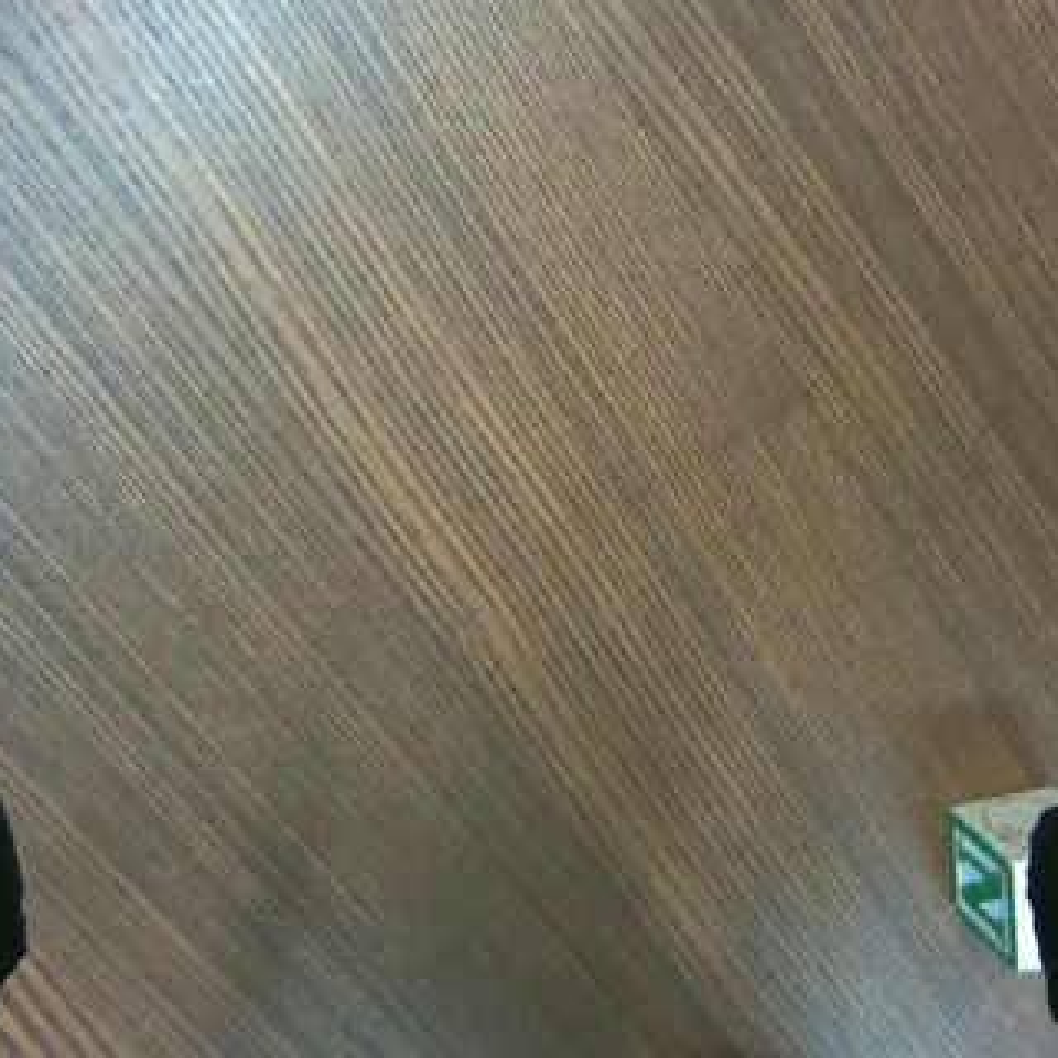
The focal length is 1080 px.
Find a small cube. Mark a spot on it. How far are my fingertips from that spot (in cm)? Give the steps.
Where the fingertips would meet: at (536, 845), depth ≈ 9.5 cm
Small cube: at (993, 824), depth ≈ 26.4 cm
Forward = object depth - fingertip depth = 26.4 - 9.5 = 16.9 cm
Right of the fingertips ≈ 11.1 cm
Down from the fingertips ≈ 5.5 cm
Distance = √(forward² + right² + down²) = √(16.9² + 11.1² + 5.5²) = 21.0 cm
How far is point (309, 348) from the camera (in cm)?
23.6
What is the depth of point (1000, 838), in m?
0.26
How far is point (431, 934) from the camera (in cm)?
25.8
